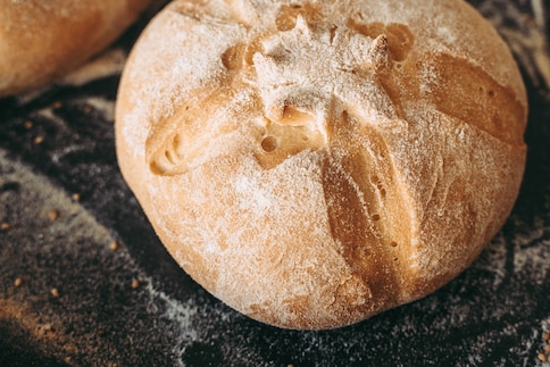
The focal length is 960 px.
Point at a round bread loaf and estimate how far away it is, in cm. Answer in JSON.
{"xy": [321, 134], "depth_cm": 44.8}
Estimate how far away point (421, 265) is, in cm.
45.4
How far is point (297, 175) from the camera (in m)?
0.441
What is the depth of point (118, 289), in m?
0.505
